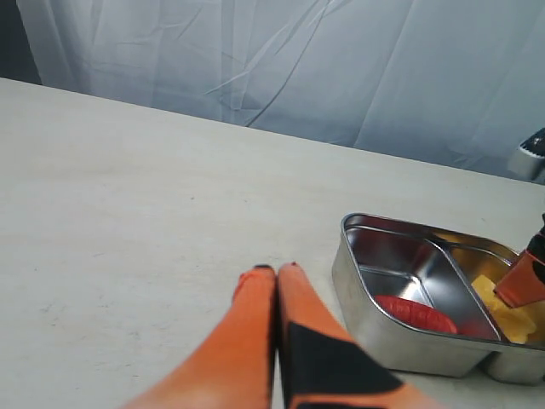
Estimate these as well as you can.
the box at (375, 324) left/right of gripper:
Right
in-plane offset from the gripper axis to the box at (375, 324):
3.1 inches to the right, then 5.7 inches down
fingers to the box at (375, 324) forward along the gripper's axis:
6.7 inches
